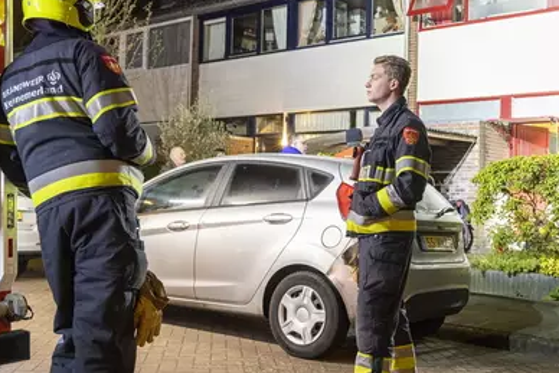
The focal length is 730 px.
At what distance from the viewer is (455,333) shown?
672 centimetres

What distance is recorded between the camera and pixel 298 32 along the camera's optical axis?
19.5 metres

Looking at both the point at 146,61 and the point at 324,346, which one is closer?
the point at 324,346

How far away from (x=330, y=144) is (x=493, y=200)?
14.3ft

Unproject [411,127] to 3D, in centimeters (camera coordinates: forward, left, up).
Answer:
(405, -73, 33)

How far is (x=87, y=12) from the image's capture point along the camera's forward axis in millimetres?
3425

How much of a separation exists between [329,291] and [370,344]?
1.50m

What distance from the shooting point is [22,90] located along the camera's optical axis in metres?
3.30

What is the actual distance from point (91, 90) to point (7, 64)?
0.77 metres

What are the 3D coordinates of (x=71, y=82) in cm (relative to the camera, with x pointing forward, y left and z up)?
(321, 92, 46)

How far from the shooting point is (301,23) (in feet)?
63.8

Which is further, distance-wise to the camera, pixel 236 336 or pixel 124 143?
pixel 236 336

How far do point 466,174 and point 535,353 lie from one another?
8.77 metres

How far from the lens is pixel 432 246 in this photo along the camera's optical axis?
19.1 feet

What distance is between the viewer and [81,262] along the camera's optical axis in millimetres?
3188

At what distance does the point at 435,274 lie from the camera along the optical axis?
5727 millimetres

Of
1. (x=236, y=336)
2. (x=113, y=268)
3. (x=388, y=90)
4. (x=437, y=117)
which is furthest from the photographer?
(x=437, y=117)

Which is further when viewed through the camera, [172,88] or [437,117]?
[172,88]

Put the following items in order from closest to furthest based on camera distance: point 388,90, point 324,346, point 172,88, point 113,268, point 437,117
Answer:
1. point 113,268
2. point 388,90
3. point 324,346
4. point 437,117
5. point 172,88

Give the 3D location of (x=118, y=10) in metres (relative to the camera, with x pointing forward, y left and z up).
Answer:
(17.21, 3.80, 4.16)

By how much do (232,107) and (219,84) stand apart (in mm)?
887

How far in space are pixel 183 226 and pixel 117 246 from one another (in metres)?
3.35

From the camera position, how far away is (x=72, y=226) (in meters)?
3.17
